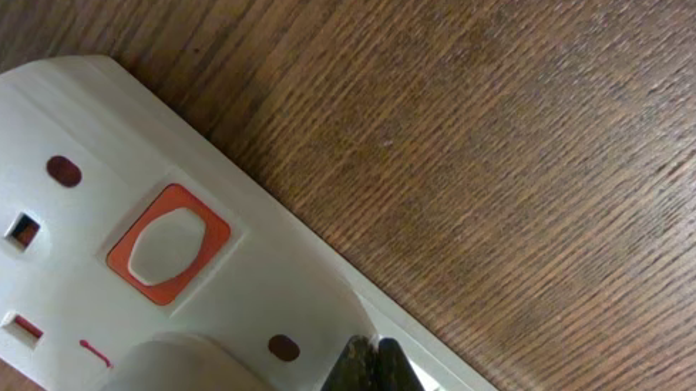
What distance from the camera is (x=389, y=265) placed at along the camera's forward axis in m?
0.117

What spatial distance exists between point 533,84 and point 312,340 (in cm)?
7.2

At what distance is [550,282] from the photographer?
0.363 feet

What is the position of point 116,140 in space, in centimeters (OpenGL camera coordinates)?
(-4.5, 1.1, -9.2)

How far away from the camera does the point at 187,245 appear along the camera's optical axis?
0.313 ft

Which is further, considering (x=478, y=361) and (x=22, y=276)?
(x=478, y=361)

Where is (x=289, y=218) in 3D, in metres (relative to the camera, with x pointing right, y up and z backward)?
(-0.014, -0.005, -0.111)

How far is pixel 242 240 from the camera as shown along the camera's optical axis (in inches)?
3.77

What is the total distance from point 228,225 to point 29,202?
4.0cm

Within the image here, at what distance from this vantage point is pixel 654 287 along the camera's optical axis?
107mm

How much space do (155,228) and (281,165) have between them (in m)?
0.032

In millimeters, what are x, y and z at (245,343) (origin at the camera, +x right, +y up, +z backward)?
(-21, -31, -98)

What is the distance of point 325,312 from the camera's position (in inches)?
3.87

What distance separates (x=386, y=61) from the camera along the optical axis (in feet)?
0.328

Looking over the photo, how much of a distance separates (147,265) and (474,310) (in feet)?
0.255

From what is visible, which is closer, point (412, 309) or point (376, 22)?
point (376, 22)

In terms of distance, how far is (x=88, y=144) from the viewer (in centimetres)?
9.2

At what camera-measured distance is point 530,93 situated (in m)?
0.097

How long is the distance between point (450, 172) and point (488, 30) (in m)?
0.032
